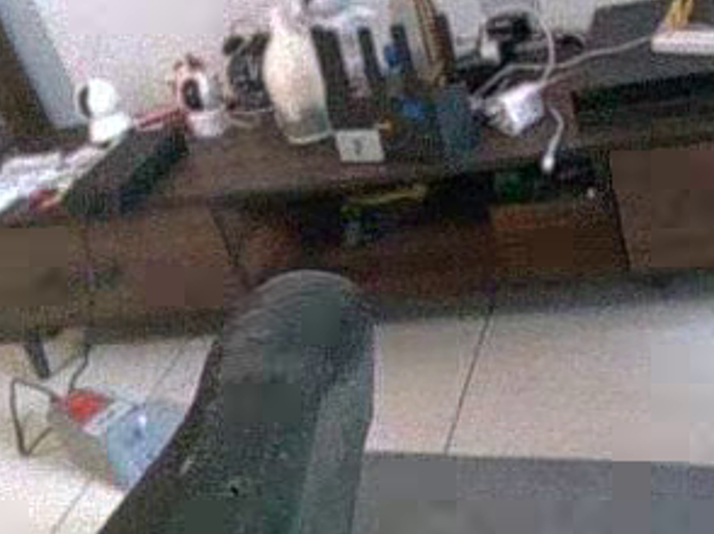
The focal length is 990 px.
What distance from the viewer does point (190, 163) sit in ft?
4.56

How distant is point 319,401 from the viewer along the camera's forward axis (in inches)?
3.14

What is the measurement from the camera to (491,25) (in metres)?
1.31

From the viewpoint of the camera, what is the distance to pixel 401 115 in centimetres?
116.8

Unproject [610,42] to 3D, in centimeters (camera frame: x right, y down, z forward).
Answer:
(32.3, -28.5, 120.7)

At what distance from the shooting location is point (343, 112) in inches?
48.29

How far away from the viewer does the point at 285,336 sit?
87 mm

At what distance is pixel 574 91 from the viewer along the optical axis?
1131 millimetres

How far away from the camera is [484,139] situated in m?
1.18

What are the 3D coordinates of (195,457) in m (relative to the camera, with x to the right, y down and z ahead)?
(-0.011, 0.014, 0.072)

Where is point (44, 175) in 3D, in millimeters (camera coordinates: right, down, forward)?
(-456, -135, 1496)

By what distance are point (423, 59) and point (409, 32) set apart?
61 millimetres

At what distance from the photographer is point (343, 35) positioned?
4.214ft
